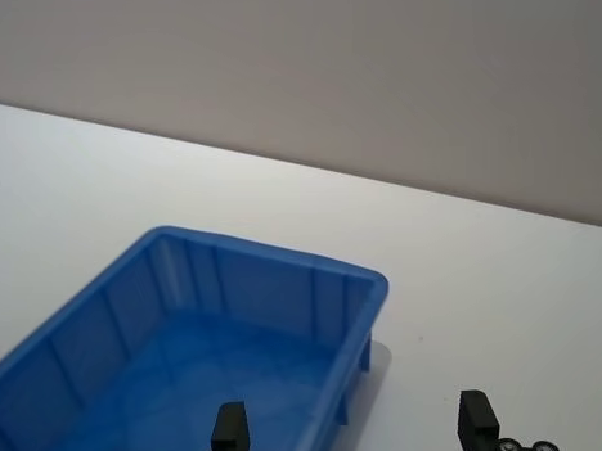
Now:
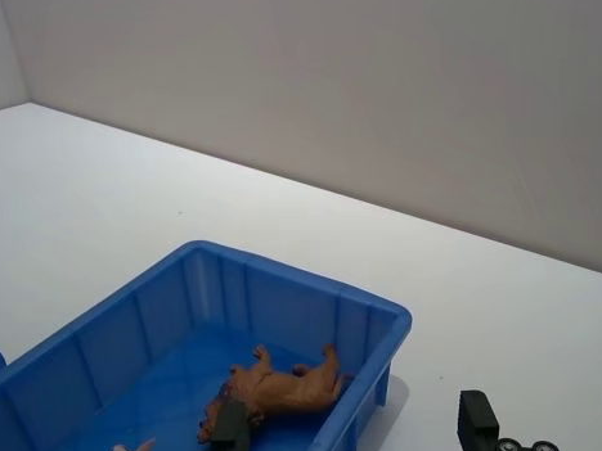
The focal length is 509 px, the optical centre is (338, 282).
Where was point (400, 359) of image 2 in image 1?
[380, 324]
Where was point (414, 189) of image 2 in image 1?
[374, 152]
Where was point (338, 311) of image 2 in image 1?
[314, 284]
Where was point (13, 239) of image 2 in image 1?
out of view
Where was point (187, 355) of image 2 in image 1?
[164, 344]
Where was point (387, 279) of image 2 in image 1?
[357, 246]
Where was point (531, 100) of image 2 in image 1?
[483, 53]
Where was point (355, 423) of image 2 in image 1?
[344, 393]
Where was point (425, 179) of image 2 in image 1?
[383, 141]
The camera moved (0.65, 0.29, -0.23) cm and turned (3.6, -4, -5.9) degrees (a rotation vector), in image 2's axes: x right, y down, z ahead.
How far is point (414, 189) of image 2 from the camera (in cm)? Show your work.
In image 1: (374, 152)
Lens distortion: small
Corrected for the turn = (374, 152) rotated by (-3.6, 4, 5.9) degrees = (421, 191)
Disparity in x = 421 - 414 = 7 px, too small to triangulate
Estimated depth ~ 56.9 cm
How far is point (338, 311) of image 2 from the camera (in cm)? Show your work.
In image 1: (314, 284)
Lens distortion: small
Corrected for the turn = (314, 284) rotated by (-3.6, 4, 5.9) degrees = (348, 315)
Disparity in x = 348 - 338 = 10 px
Pixels from centre = 348 - 338 = 10 px
Depth = (focal length * move right - pixels from centre * move ahead) / disparity = (509 * 0.65 - 10 * (-0.23)) / 10 = (330.85 - (-2.3)) / 10 = 333.15 / 10 = 33.3 cm
